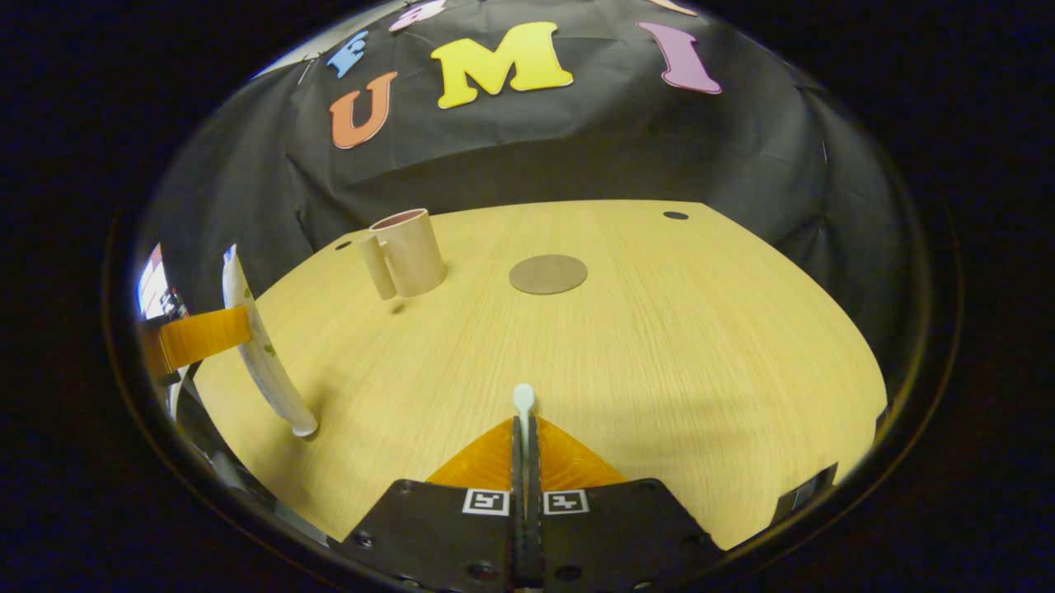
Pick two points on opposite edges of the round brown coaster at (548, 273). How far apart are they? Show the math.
Real span ≈ 9.9 cm
Edges: (508, 274), (587, 274)
Span in pixels = 587 - 508 = 79 px
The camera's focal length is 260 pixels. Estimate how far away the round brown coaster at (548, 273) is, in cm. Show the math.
Distance from the camera = focal length × real span / span in pixels = 260 × 9.9 / 79 = 32.6 cm
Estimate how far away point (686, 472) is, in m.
0.106
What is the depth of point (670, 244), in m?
0.361
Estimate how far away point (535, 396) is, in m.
0.179
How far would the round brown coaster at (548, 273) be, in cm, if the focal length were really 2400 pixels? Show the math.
Distance from the camera = focal length × real span / span in pixels = 2400 × 9.9 / 79 = 300.8 cm
